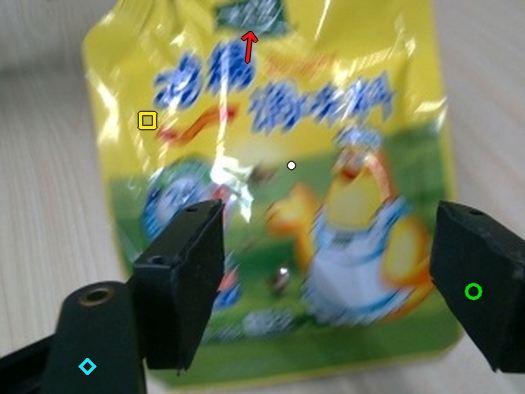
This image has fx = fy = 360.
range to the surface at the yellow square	0.152 m
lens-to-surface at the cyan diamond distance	0.051 m
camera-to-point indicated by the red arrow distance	0.145 m
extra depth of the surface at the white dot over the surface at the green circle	0.068 m
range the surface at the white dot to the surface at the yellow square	0.063 m
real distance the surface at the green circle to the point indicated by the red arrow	0.123 m
